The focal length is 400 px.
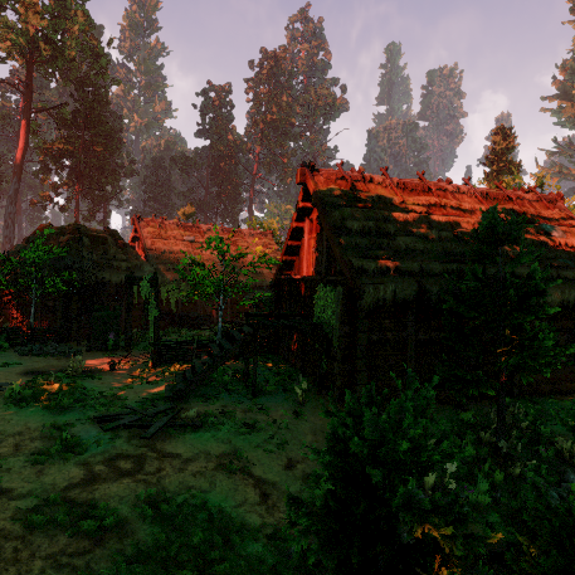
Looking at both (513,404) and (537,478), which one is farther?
(513,404)

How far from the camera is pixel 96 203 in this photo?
59.8 m

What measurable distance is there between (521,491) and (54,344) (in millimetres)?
18481

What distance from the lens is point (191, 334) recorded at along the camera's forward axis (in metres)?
24.6

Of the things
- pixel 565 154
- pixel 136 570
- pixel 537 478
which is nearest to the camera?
pixel 136 570

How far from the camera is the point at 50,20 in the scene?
162 ft

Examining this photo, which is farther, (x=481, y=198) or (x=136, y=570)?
(x=481, y=198)

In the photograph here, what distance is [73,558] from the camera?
5681 mm

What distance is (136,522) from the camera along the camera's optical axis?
21.6 ft

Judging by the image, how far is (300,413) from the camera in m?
11.3

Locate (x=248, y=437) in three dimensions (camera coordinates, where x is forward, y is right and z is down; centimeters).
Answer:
(985, -95, 360)

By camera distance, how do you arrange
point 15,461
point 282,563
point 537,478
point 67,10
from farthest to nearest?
point 67,10 → point 537,478 → point 15,461 → point 282,563

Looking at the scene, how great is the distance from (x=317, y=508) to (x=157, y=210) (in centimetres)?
7354

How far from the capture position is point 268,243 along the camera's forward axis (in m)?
36.3

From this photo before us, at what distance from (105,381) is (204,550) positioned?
9002 millimetres

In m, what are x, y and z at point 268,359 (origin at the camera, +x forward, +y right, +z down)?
(18.01, -0.86, 3.15)

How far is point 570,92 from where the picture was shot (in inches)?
2765

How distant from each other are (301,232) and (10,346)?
14.5 metres

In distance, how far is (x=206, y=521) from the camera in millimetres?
6862

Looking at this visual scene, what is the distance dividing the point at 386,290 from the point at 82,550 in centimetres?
889

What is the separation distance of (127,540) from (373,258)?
9174 millimetres

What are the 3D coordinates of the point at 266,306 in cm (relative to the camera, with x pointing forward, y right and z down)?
(2101, -113, 93)

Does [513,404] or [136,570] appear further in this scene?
[513,404]
